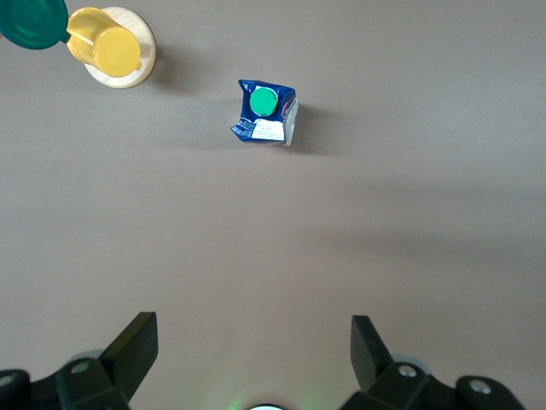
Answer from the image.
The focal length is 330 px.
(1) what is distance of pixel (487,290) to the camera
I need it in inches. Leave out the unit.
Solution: 24
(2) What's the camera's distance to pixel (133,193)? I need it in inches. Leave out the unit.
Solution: 25
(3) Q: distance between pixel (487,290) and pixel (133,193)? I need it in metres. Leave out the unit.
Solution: 0.70
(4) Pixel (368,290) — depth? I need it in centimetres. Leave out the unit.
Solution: 64
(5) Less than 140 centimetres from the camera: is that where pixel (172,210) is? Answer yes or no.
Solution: Yes.
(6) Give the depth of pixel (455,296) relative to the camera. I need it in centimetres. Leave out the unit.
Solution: 63
